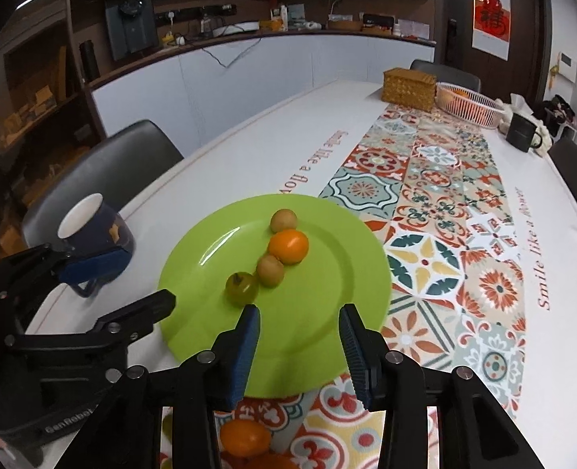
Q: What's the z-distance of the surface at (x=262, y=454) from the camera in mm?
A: 115 millimeters
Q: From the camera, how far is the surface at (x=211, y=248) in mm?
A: 258 millimeters
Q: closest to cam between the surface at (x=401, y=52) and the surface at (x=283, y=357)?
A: the surface at (x=283, y=357)
